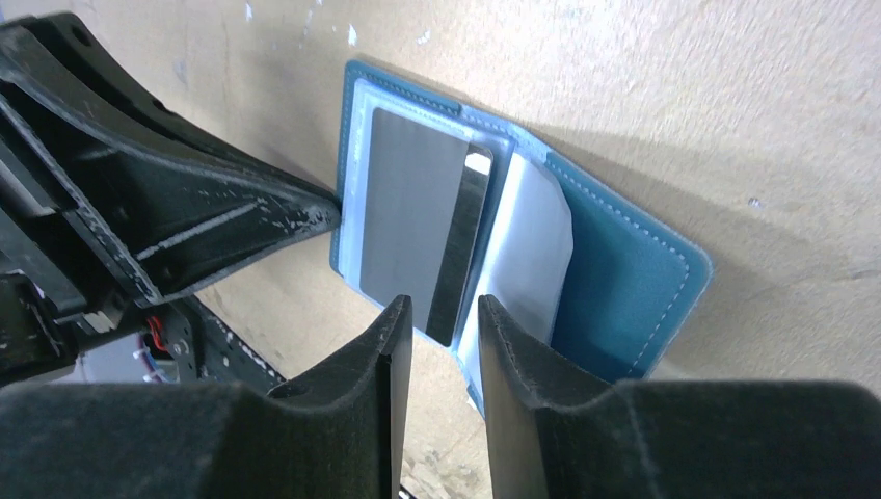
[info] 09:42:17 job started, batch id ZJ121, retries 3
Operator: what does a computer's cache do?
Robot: it keeps recently or often used data close by so it can be reached faster.
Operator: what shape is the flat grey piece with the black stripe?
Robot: it's a rectangle.
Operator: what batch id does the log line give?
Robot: ZJ121
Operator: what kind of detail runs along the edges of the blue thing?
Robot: a line of stitching
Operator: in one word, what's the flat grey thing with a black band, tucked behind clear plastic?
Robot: card
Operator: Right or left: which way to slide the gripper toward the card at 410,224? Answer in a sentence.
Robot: For the card at 410,224, it's left.
